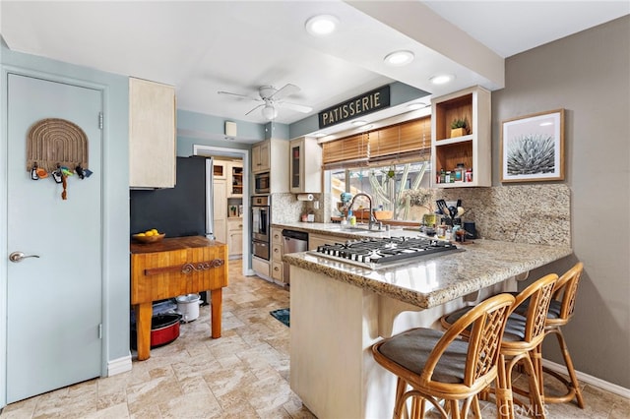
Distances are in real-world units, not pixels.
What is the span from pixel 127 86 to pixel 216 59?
0.78m

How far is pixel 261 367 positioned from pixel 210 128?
3.28 metres

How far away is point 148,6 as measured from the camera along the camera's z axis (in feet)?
4.91

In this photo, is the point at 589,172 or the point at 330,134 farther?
the point at 330,134

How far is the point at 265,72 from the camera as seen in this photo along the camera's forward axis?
2.89 meters

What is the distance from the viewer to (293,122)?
4.70m

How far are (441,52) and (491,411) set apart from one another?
7.35ft

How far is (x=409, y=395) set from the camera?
1.19 m

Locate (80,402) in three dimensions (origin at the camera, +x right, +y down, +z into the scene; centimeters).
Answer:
(-146, 120, 187)

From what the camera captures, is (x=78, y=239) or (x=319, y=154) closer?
(x=78, y=239)

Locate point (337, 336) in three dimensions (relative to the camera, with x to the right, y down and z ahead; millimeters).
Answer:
(111, 638, 1511)

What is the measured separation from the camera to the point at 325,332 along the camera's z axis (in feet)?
5.21

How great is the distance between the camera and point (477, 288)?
1.28 metres

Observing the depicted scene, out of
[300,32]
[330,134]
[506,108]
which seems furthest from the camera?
[330,134]

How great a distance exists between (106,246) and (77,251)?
0.17 metres

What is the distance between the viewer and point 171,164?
247cm

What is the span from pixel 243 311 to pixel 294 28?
291cm

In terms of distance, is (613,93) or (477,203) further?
(477,203)

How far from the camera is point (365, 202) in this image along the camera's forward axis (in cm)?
429

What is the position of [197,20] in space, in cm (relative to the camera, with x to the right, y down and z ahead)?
(-64, -102, 163)

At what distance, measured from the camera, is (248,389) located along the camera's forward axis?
6.55 feet

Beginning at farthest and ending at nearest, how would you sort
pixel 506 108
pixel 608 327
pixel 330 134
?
1. pixel 330 134
2. pixel 506 108
3. pixel 608 327

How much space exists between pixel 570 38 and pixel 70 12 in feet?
10.2
